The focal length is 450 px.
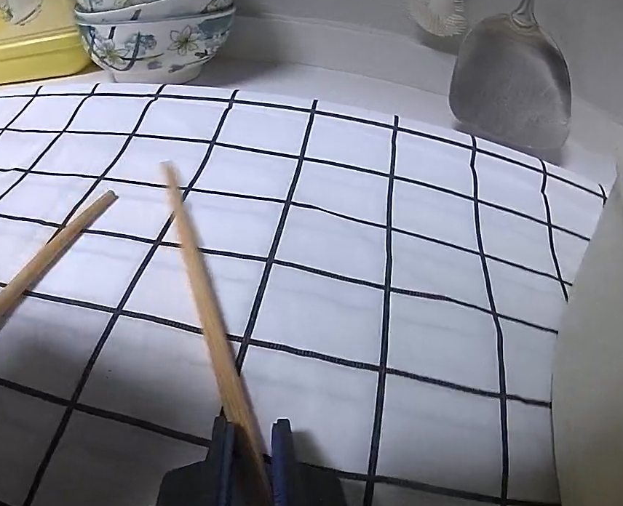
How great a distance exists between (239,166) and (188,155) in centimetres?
2.8

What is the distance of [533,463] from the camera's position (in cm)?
12.7

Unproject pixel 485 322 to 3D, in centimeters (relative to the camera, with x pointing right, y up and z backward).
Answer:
(7.1, -2.5, -17.0)

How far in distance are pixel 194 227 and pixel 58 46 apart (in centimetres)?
24.2

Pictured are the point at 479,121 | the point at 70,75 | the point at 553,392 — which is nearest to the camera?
the point at 553,392

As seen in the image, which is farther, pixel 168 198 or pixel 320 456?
pixel 168 198

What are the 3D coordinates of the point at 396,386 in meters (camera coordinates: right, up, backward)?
(0.029, -0.043, -0.142)

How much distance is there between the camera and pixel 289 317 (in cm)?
15.6

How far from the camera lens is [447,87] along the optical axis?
358 millimetres

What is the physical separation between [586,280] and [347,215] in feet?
0.356

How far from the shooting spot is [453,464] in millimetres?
124

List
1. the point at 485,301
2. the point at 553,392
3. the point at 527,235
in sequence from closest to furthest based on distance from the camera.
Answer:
the point at 553,392, the point at 485,301, the point at 527,235

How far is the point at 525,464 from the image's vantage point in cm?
12.7

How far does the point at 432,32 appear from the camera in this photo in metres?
0.327

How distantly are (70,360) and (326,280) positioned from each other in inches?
3.85

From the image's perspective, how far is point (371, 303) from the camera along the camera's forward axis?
167mm

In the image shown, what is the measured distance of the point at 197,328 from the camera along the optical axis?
14.7 centimetres

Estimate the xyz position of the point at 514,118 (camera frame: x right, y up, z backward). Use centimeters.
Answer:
(14.5, 10.0, -28.6)

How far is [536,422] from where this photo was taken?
0.458ft

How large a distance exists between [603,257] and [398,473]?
9.5cm

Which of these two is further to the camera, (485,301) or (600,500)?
(485,301)

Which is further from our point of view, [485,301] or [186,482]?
[485,301]

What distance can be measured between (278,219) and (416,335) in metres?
0.077
